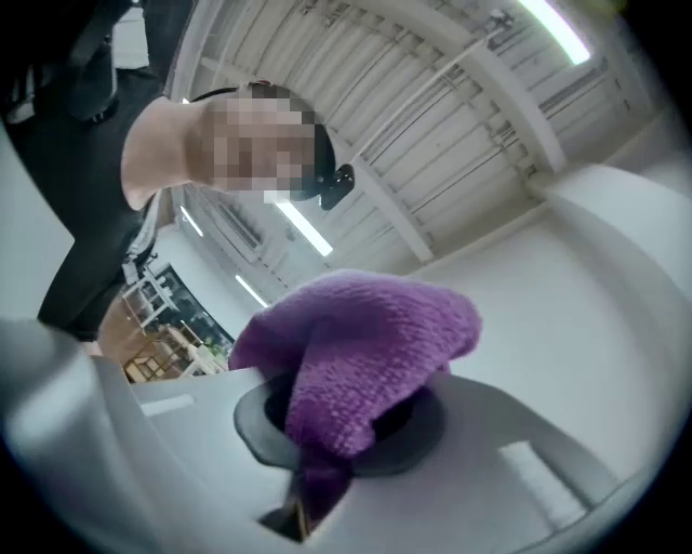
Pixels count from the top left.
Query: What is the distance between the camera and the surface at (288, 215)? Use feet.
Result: 5.9 ft.
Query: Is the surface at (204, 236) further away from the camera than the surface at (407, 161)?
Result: Yes.
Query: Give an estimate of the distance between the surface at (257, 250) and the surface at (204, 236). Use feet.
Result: 8.5 ft.
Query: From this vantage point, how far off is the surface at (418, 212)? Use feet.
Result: 5.5 ft.
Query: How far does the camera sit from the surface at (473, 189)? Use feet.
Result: 4.2 ft.
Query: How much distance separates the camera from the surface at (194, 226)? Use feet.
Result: 12.4 ft.
